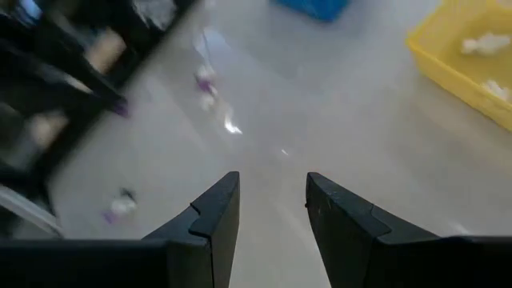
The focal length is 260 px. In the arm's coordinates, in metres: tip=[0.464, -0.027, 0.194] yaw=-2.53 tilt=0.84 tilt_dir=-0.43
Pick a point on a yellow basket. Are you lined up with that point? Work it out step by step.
Yellow basket: pixel (465, 18)
Going straight down, the gripper lands at: (356, 214)
Error right in the picture: about 0.126 m
Error up in the picture: about 0.176 m
Picture right, in the arm's axes = (cos(yaw), sin(yaw)) = (cos(-2.53), sin(-2.53)) = (-0.819, -0.574)
Picture up, in the arm's axes = (-sin(yaw), cos(yaw)) = (0.574, -0.819)
Move = error right * picture right + error up * picture up = 0.126 * (-0.819, -0.574) + 0.176 * (0.574, -0.819) = (-0.002, -0.216) m
New position = tip + move = (0.464, -0.027) + (-0.002, -0.216) = (0.462, -0.243) m
Length of the move = sqrt((-0.002)^2 + (-0.216)^2) = 0.216 m
Lined up (within 0.02 m)? 0.216 >= 0.02, so no
